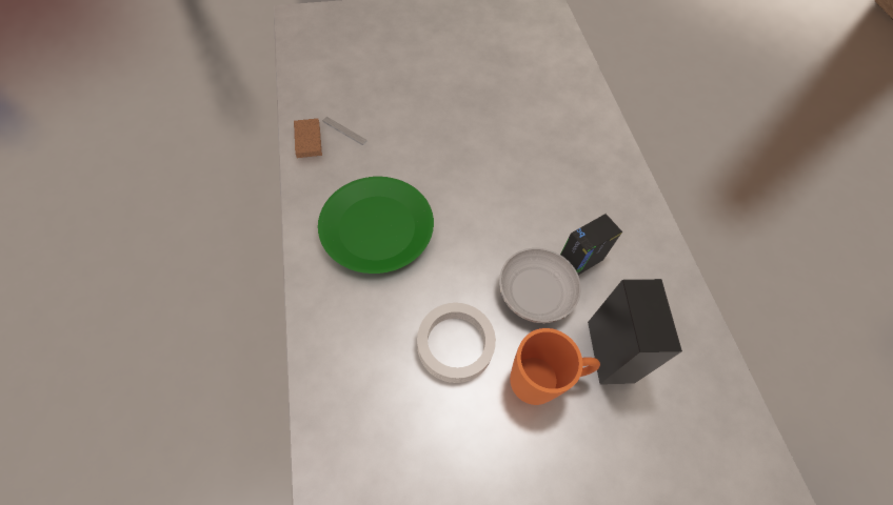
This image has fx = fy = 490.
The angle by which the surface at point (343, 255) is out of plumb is 61°.
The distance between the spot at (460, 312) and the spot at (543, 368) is 13.1 cm.
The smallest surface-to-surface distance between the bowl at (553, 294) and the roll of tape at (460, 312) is 3.3 cm.
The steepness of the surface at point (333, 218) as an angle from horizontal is 30°.
